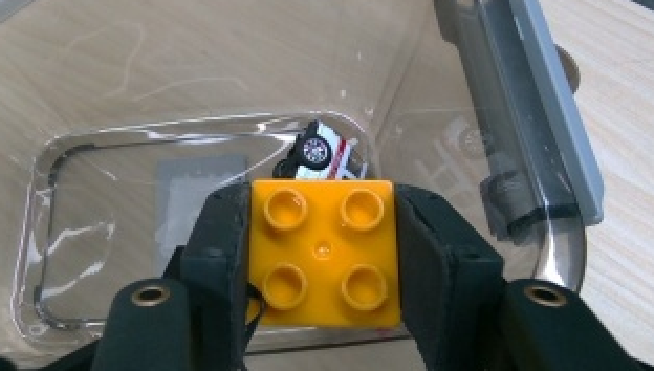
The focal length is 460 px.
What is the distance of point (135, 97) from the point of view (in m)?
0.268

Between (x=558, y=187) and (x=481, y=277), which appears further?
(x=558, y=187)

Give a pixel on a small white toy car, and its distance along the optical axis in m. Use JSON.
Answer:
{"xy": [321, 154], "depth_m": 0.212}

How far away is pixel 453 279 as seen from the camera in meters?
0.072

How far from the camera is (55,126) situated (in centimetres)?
25.8

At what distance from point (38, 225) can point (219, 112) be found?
11.9cm

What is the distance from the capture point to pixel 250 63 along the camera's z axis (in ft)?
0.923

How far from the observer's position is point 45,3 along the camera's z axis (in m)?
0.292

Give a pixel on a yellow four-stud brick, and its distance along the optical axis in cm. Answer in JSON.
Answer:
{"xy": [323, 252], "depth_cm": 9.7}

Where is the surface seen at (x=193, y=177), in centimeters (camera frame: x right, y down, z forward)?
(-7.5, -0.5, 24.9)

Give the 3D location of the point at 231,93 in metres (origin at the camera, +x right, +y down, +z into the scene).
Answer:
(-0.058, -0.056, 0.272)

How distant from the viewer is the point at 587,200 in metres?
0.138

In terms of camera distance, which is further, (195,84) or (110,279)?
(195,84)

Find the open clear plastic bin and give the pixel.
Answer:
[510, 137]

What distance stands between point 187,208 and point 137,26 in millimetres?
135

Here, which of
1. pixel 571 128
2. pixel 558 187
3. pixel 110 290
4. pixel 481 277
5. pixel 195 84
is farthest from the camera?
pixel 195 84

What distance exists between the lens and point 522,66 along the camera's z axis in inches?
5.35

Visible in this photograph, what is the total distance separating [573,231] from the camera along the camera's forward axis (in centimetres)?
11.4

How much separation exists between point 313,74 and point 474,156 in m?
0.152

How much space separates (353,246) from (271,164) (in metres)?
0.163
